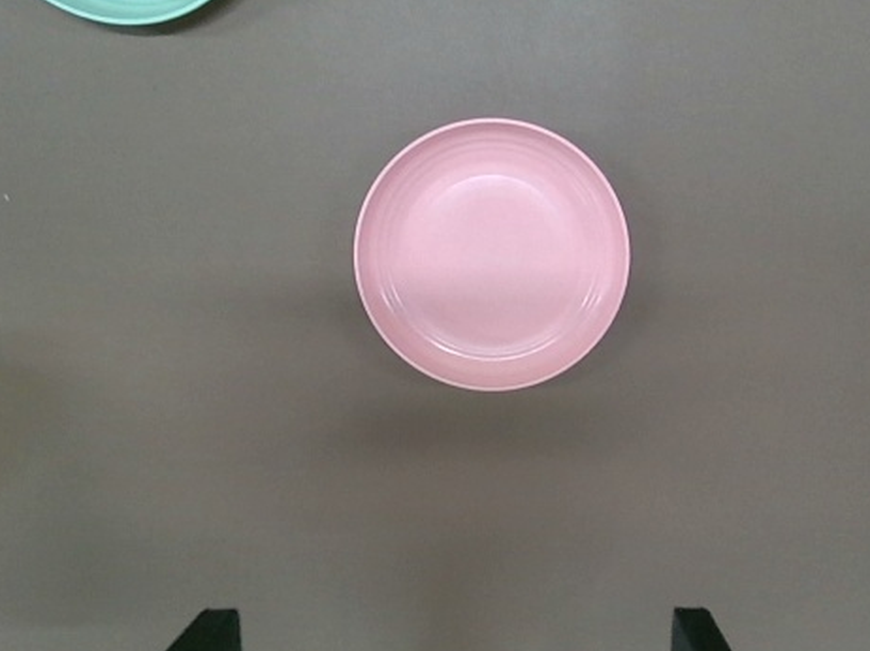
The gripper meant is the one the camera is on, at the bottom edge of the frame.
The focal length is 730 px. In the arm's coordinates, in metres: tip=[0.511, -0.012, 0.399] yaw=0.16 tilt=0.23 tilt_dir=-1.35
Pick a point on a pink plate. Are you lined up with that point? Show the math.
Pink plate: at (492, 236)
Where the gripper would land: (481, 261)
Error right in the image ≈ 0.008 m
Error up in the image ≈ 0.019 m
Image right, in the arm's axes = (cos(yaw), sin(yaw)) = (cos(0.16), sin(0.16)) = (0.987, 0.159)
Image up, in the arm's axes = (-sin(yaw), cos(yaw)) = (-0.159, 0.987)
Move = error right × image right + error up × image up = 0.008 × (0.987, 0.159) + 0.019 × (-0.159, 0.987) = (0.005, 0.020) m
Target = tip + move = (0.511, -0.012) + (0.005, 0.020) = (0.516, 0.008) m
Distance to move = √(0.005² + 0.020²) = 0.021 m
Lined up (within 0.02 m)? 0.021 ≥ 0.02, so no
